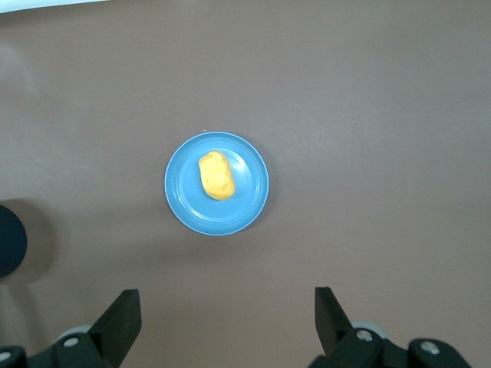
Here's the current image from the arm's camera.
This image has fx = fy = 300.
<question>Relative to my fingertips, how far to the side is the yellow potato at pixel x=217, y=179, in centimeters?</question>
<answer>Left: 4 cm.</answer>
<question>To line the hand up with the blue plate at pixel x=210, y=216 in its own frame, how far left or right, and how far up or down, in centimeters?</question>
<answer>Left: 6 cm and down: 5 cm.</answer>
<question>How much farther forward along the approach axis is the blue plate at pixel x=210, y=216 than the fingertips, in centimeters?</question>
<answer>41 cm.</answer>
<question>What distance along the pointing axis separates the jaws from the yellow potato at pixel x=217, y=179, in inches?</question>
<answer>15 in.</answer>
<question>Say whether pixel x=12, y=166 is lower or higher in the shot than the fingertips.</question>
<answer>Higher.</answer>
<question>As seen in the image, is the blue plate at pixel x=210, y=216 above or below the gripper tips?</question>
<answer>Above.</answer>
